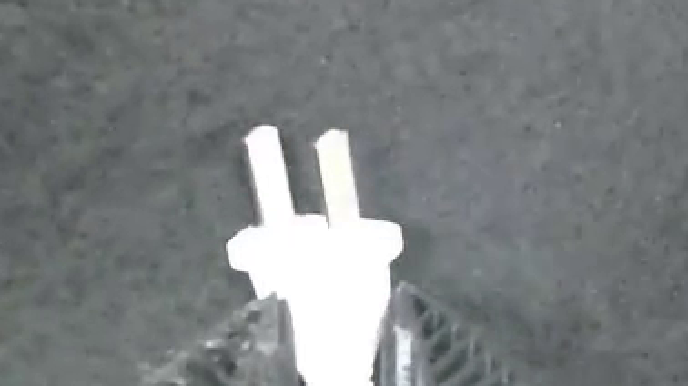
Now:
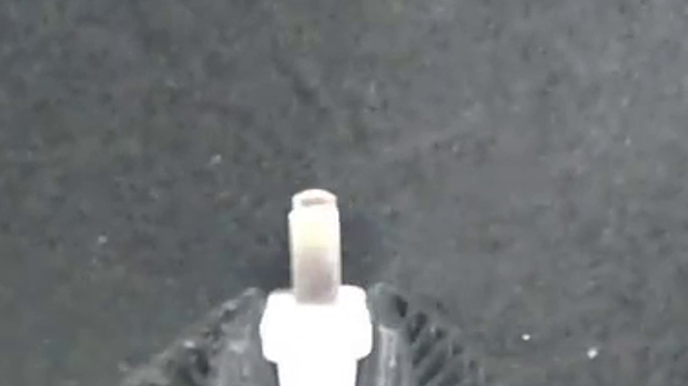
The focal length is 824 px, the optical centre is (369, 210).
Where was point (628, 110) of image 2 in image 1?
out of view
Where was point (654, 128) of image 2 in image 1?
out of view
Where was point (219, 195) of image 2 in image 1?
out of view
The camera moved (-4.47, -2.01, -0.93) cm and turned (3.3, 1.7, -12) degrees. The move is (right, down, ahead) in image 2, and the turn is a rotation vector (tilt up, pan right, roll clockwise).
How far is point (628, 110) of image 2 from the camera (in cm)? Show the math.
In image 1: out of view, so can't triangulate
Depth ≈ 13.0 cm
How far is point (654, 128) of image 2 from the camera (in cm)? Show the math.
In image 1: out of view, so can't triangulate
Depth ≈ 13.1 cm
